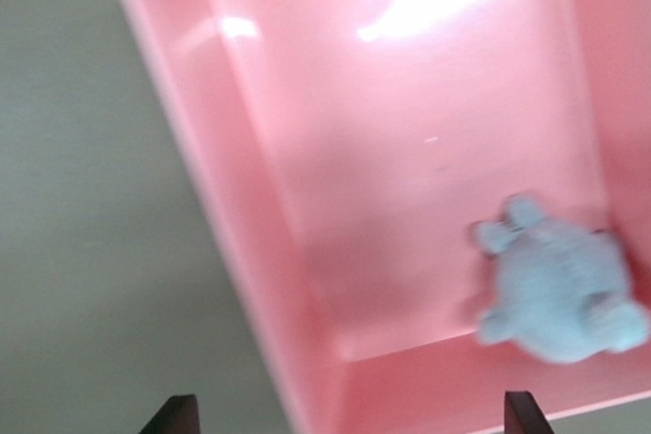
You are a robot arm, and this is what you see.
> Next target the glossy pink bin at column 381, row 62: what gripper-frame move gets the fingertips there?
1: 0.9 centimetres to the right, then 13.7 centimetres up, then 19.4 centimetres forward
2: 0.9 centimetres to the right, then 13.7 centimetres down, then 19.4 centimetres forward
1
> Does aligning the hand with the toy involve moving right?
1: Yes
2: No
1
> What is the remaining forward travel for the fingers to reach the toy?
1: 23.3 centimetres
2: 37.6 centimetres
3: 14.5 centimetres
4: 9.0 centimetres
3
